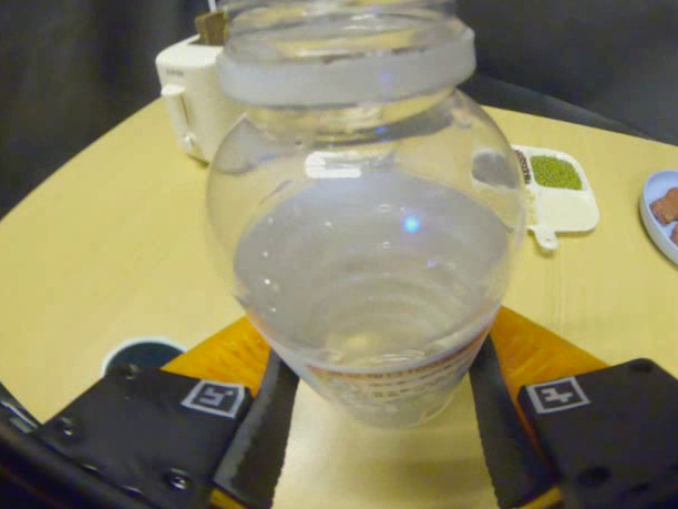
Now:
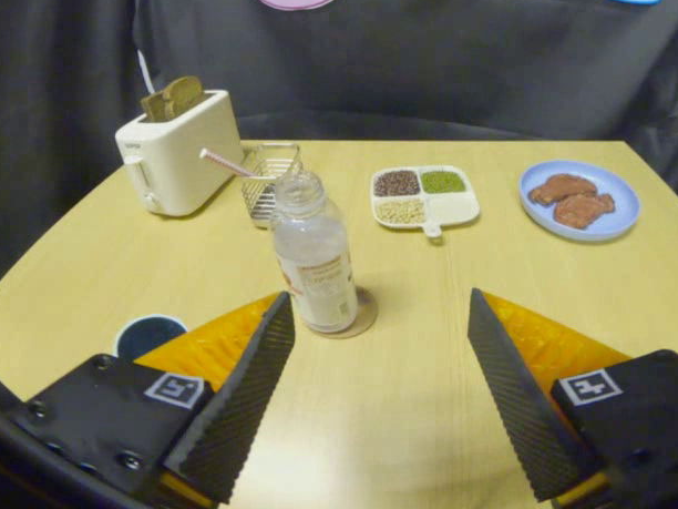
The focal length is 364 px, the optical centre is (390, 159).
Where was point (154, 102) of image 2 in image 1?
[211, 22]
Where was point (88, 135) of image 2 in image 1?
[132, 58]
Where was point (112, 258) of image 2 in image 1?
[127, 213]
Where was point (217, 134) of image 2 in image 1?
hidden
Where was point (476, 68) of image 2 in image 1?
[598, 42]
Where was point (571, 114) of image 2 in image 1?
out of view
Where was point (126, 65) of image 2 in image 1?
out of view
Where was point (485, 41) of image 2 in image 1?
[613, 15]
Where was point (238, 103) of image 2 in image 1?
hidden
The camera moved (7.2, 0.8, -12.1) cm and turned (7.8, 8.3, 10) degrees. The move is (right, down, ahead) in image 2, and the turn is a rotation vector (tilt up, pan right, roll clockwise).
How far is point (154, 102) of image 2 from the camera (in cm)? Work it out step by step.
Same point in image 1: (211, 22)
Lens distortion: too large to triangulate
Depth by eye: about 52.3 cm
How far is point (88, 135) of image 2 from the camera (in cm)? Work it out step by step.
Same point in image 1: (132, 58)
Lens distortion: too large to triangulate
Depth by eye: about 81.9 cm
